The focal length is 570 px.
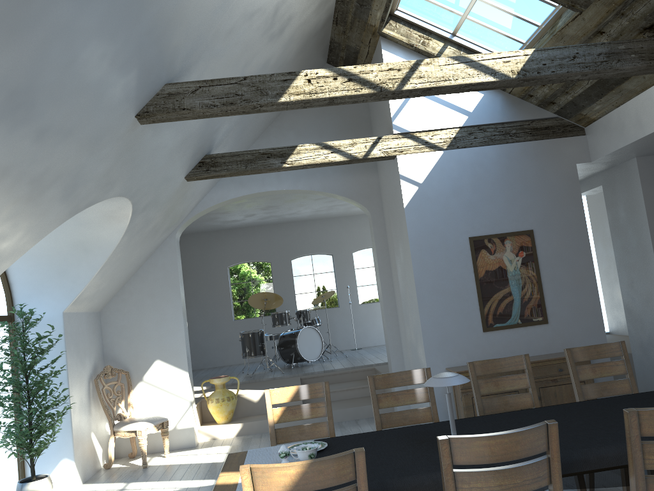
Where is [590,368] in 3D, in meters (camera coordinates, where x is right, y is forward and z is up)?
(1.95, 4.20, -0.91)

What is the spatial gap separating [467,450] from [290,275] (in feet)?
34.4

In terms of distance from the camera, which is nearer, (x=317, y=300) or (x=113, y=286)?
(x=113, y=286)

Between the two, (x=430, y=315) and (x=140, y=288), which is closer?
(x=430, y=315)

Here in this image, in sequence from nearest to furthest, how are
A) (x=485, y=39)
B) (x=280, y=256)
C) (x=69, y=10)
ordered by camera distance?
(x=69, y=10), (x=485, y=39), (x=280, y=256)

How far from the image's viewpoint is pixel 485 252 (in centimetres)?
625

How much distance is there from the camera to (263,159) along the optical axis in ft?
20.5

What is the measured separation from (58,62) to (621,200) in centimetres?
632

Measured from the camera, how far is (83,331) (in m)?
6.52

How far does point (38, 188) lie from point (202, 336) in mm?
8820

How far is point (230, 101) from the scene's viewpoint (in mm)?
4246

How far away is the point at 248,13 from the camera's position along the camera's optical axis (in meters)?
4.56

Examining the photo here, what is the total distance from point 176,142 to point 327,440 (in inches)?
123

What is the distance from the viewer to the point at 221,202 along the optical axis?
742 cm

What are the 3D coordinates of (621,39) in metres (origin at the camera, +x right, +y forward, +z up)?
(2.53, 4.87, 1.76)

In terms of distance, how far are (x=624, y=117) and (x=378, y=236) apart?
3.15 m

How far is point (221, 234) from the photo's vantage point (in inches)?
493

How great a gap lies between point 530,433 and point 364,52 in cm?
576

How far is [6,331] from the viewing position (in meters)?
5.81

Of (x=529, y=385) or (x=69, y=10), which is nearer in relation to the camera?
(x=69, y=10)

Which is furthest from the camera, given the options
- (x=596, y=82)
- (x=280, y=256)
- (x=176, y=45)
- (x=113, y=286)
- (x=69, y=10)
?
(x=280, y=256)

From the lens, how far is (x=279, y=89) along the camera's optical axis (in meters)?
4.28

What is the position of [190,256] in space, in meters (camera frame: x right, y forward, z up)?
(-2.99, 12.42, -0.23)
